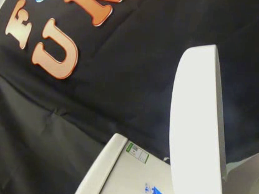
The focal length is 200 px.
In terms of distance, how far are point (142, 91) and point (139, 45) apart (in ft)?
0.931

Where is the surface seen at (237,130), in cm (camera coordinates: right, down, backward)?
(63.0, 22.0, -106.0)

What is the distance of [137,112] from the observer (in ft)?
3.980

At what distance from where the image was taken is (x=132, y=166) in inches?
19.17

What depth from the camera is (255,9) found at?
707mm

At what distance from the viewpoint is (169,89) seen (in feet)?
3.457

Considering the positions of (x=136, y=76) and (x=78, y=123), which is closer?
(x=136, y=76)

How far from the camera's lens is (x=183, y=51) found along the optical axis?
92.3 centimetres

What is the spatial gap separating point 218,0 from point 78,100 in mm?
1024

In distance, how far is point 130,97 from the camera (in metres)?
1.166

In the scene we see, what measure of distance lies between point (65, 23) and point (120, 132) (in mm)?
847

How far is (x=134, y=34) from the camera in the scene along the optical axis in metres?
0.964

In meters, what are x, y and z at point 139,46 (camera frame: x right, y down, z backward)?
(0.035, -0.280, -0.986)

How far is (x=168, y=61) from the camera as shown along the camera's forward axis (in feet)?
3.206

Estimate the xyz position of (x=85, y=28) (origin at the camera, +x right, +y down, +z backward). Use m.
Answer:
(-0.268, -0.409, -1.031)

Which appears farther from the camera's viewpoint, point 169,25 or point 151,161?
point 169,25

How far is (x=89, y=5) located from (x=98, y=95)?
59.5 cm

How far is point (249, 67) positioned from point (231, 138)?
0.550m

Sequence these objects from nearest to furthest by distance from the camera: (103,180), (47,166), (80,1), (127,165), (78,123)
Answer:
1. (103,180)
2. (127,165)
3. (80,1)
4. (47,166)
5. (78,123)

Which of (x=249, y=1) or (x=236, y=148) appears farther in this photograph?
(x=236, y=148)

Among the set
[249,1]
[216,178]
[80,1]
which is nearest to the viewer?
[216,178]

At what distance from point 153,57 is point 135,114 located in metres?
0.419

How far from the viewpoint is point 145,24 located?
0.918 metres
